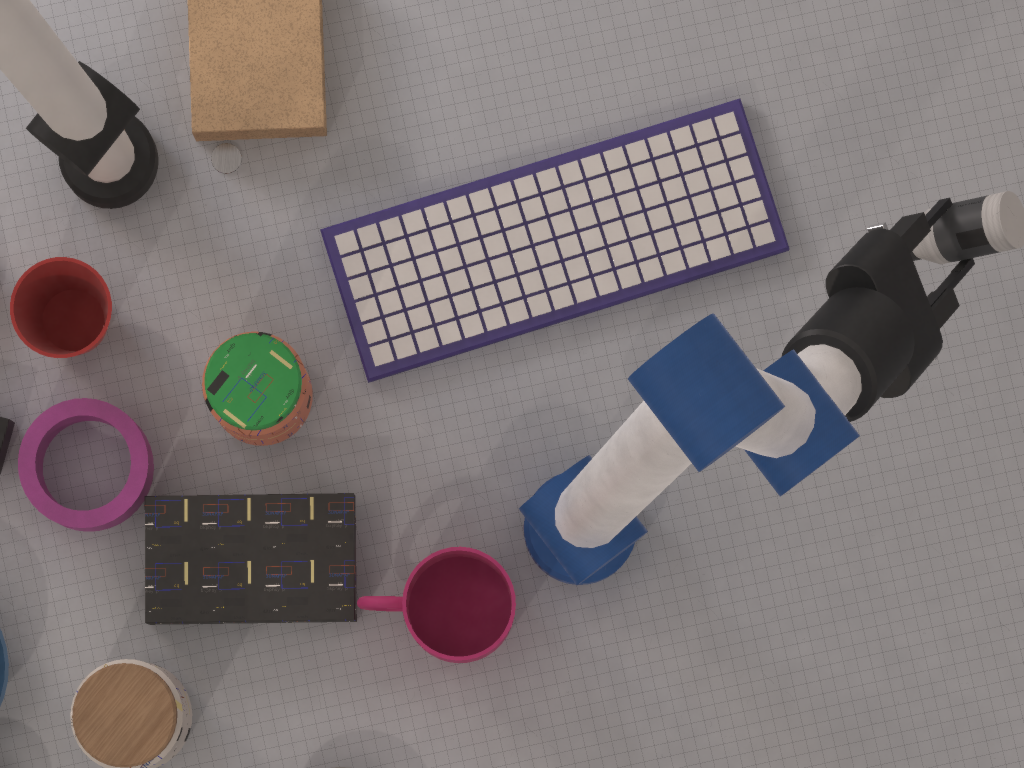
Distance between the point at x=347, y=562 and the cup at pixel x=61, y=307 please
(Unit: feet) Digits only. Answer: 1.0
Distance between the jar at pixel x=257, y=388 and the keyboard at pixel x=554, y=240 please
(Unit: feet) Digits only. Answer: 0.9
Distance between the point at x=234, y=21 and the point at x=598, y=547 please
(Unit: feet) Digits only. Answer: 1.7
Distance between the point at x=811, y=690 and the point at x=459, y=220 please
(Unit: feet) Digits only. Answer: 1.6
Distance between the point at x=286, y=514 and the point at x=608, y=717 please
(Unit: feet) Digits only. Answer: 1.0
How far from the camera would you say the point at x=459, y=220 is (feet)? Digits only. Answer: 9.4
the depth at the cup at pixel x=61, y=307 (feet)? Digits only. Answer: 9.4
